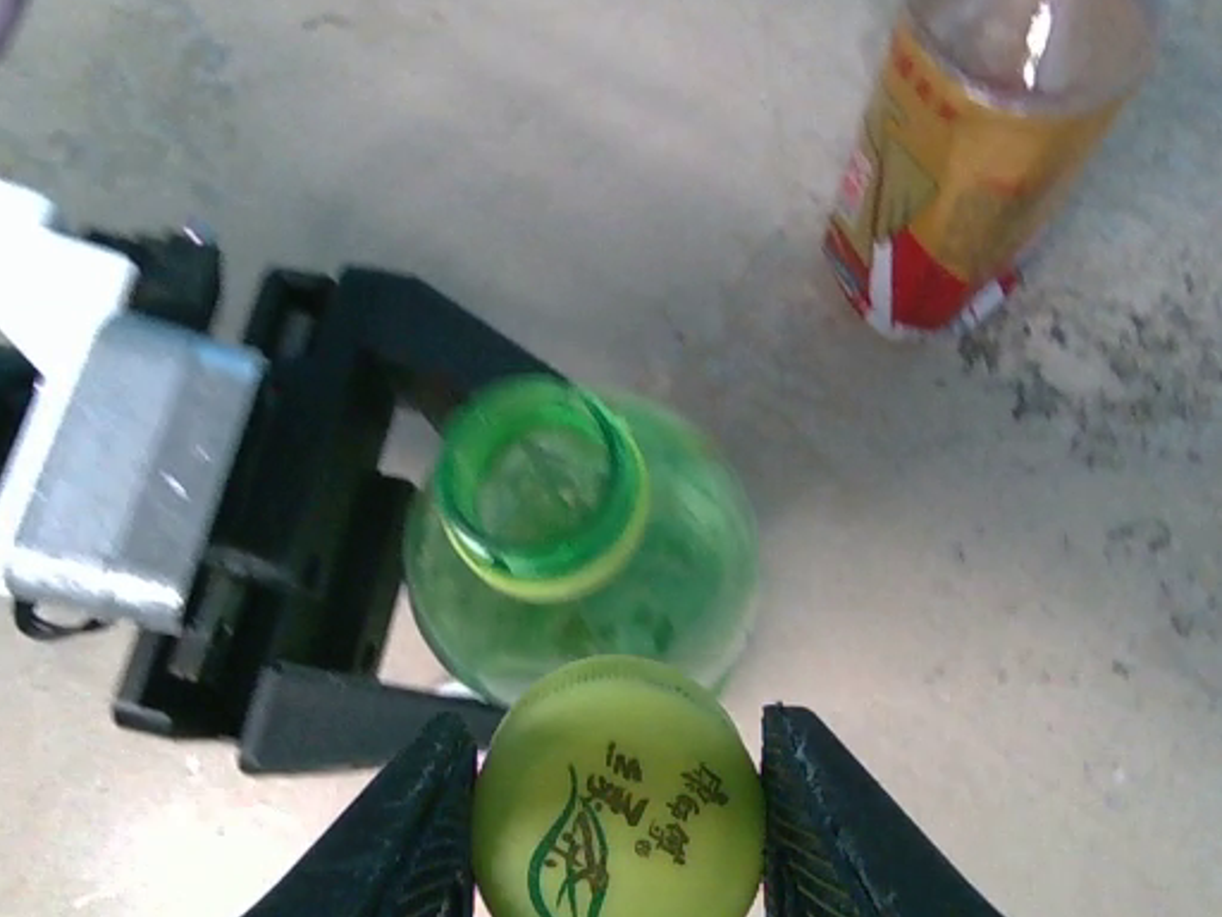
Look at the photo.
(1) Sweeping your eyes across this photo in one direction, from which side, left or right, should you start so that the silver metal block at (110,540) is seen before the bottle at (1027,27)?
Solution: Left.
(2) In a coordinate system for this image where y increases upward, would the silver metal block at (110,540) get a lower y value than the bottle at (1027,27)?
Solution: Yes.
(3) Numbering them 1 and 2 from the left in this photo, which gets number 1, the silver metal block at (110,540) or the bottle at (1027,27)?
Solution: The silver metal block.
(4) Someone says the bottle at (1027,27) is nearer to the camera than the silver metal block at (110,540). Are they right?
Solution: No.
